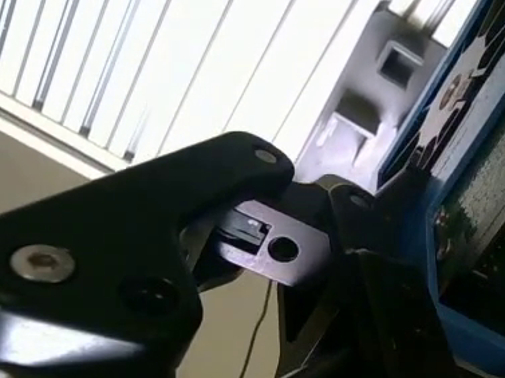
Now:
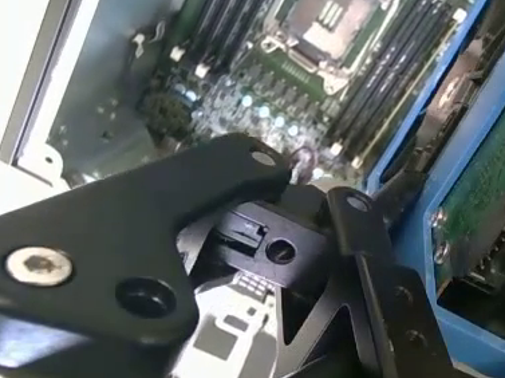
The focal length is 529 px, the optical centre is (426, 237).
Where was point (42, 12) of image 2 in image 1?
out of view
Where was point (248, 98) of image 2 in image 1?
out of view
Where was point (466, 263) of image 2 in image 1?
moved
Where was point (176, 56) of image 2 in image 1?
out of view
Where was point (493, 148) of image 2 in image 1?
moved
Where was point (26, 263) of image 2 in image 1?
on the gripper
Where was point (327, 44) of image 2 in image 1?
out of view
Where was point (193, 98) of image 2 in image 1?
out of view
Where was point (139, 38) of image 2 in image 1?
out of view
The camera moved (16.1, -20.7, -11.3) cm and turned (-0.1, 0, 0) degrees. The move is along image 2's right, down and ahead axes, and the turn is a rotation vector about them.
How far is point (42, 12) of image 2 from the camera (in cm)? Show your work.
Match in image 1: out of view, so can't triangulate
Estimated depth ≈ 25.5 cm
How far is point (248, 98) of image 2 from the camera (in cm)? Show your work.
Match in image 1: out of view, so can't triangulate
Estimated depth ≈ 41.5 cm
